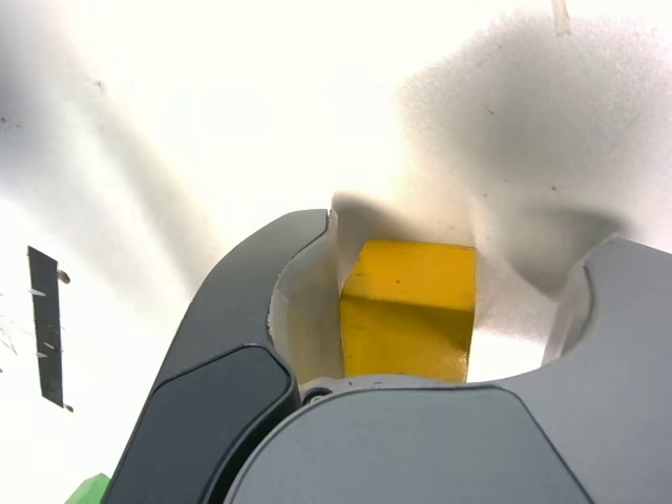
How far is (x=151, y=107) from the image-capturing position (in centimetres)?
16.2

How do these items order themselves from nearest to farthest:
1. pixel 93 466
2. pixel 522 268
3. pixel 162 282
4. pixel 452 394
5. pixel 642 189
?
pixel 452 394 → pixel 642 189 → pixel 522 268 → pixel 162 282 → pixel 93 466

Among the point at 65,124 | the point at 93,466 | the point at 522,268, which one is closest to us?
the point at 522,268

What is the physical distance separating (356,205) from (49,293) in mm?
204

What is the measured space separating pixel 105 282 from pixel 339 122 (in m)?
0.16

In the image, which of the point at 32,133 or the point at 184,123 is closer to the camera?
the point at 184,123

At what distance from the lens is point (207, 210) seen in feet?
0.58

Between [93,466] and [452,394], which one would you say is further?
[93,466]

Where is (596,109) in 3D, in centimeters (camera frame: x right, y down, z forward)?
(7.6, -4.1, 11.8)

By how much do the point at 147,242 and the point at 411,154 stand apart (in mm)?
134

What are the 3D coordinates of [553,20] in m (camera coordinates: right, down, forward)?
(0.060, -0.064, 0.111)

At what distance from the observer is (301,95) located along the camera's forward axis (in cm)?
14.2

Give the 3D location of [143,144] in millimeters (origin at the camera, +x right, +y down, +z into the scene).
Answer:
(-80, -46, 172)

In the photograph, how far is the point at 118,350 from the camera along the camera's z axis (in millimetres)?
250

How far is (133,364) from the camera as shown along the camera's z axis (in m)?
0.25

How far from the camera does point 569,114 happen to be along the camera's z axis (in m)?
0.12

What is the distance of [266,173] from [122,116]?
67mm

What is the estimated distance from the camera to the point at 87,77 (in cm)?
16.5

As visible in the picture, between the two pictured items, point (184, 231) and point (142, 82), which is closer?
point (142, 82)

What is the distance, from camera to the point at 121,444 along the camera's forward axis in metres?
0.31

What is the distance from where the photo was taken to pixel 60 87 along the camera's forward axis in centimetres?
17.1

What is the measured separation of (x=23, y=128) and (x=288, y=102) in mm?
135
